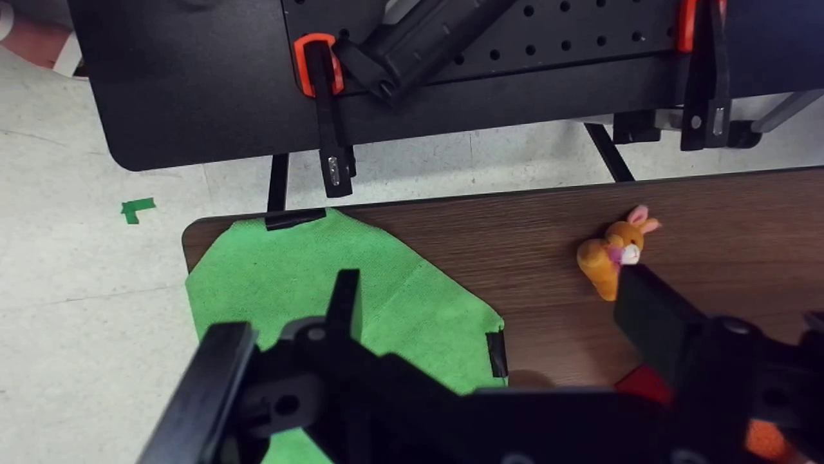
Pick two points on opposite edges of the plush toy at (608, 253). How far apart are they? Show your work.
Physical size ≈ 7.8 cm
Opposite edges: (591, 283), (636, 207)
Size in the image = √((636 - 591)² + (283 - 207)²) = 88 px
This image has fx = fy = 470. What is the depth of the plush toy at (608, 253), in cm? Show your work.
Distance from the camera = focal length × physical size / size in the image = 470 × 7.8 / 88 = 41.7 cm
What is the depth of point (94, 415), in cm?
120.7
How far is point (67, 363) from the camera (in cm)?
116.1
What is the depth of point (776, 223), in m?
0.44
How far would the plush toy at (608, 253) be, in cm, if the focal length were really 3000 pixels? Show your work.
Distance from the camera = focal length × physical size / size in the image = 3000 × 7.8 / 88 = 265.9 cm
